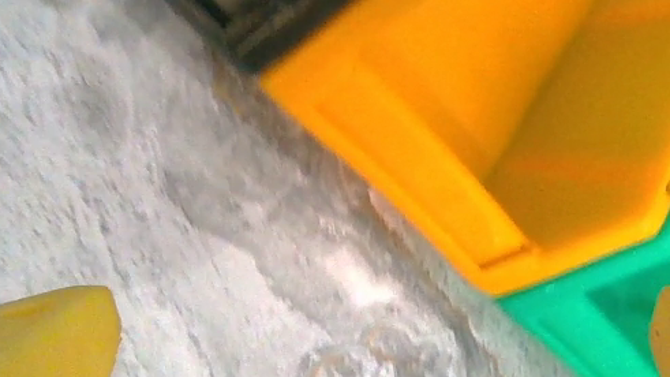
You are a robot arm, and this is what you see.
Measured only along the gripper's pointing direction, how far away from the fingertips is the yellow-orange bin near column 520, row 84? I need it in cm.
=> 16.3 centimetres
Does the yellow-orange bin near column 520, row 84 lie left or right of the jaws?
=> right
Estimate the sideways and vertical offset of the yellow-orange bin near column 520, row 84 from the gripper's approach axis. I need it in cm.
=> 6.4 centimetres to the right / 2.2 centimetres down
